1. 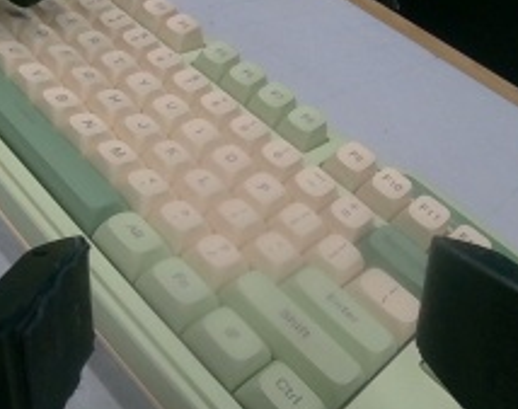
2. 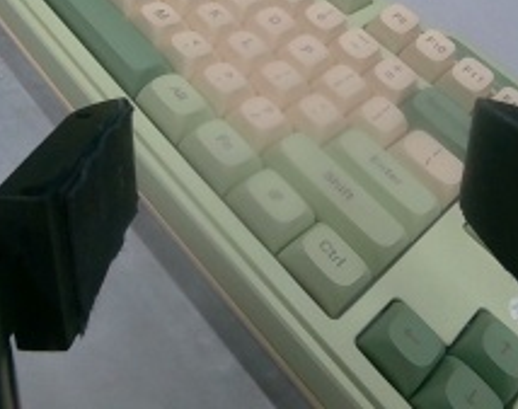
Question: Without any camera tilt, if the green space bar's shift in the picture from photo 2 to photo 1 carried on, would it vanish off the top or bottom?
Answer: bottom

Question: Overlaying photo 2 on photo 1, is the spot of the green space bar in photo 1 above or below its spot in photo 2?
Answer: below

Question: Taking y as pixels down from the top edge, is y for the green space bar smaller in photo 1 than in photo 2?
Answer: no

